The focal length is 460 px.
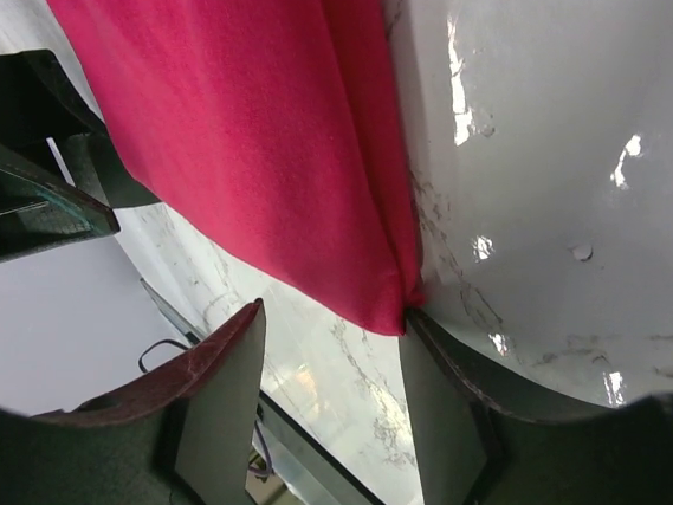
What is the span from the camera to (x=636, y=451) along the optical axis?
0.122ft

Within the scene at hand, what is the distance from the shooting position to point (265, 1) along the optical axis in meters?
0.08

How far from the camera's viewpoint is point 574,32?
0.214ft

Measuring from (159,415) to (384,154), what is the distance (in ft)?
0.23

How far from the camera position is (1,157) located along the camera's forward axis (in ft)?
0.71

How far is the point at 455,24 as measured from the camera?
78 mm

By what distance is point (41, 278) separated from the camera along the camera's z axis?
30.16 inches

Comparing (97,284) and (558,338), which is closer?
(558,338)

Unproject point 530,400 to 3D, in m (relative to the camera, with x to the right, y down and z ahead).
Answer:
(0.031, 0.023, 0.073)

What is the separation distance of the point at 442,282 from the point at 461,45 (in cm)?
6.5

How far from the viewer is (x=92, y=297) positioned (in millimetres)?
827

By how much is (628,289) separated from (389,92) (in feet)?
0.20

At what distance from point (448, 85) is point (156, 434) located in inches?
2.99

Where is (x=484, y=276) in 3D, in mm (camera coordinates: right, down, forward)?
(36, 6, 112)

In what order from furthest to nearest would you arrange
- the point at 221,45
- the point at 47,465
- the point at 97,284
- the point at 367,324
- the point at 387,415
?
the point at 97,284, the point at 387,415, the point at 367,324, the point at 221,45, the point at 47,465

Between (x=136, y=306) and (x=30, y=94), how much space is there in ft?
2.22

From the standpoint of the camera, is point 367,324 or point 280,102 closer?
point 280,102

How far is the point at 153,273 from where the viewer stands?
0.64 m

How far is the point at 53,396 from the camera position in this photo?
2.714 feet

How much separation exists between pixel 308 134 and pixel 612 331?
0.247 feet

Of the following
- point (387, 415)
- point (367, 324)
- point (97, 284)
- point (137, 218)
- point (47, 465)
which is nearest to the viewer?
point (47, 465)

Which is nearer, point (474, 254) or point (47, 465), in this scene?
point (47, 465)

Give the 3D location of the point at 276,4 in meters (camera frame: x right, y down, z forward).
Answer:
(-0.011, -0.046, 0.084)
